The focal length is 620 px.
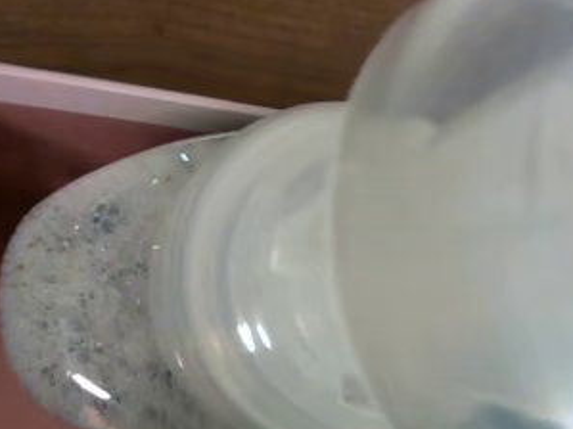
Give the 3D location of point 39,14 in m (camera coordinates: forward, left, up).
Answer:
(0.190, 0.077, 0.062)

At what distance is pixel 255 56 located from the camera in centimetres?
21.2

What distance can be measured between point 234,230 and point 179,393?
0.94 inches

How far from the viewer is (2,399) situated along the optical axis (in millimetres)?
166

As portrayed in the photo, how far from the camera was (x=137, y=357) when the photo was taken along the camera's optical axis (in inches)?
3.17

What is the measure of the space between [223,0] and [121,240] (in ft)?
0.487

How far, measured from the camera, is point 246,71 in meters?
0.210

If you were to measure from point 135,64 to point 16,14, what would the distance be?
0.038 metres

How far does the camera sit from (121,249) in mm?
83

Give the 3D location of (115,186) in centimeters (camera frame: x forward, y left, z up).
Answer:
(8.6, 2.4, 0.4)

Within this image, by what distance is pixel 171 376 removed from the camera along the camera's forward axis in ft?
0.262

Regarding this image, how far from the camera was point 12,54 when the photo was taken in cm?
18.5

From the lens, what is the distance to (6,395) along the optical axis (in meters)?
0.167

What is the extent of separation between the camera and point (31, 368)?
0.081 metres

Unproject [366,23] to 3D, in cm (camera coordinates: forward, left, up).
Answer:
(22.8, -2.8, 6.7)
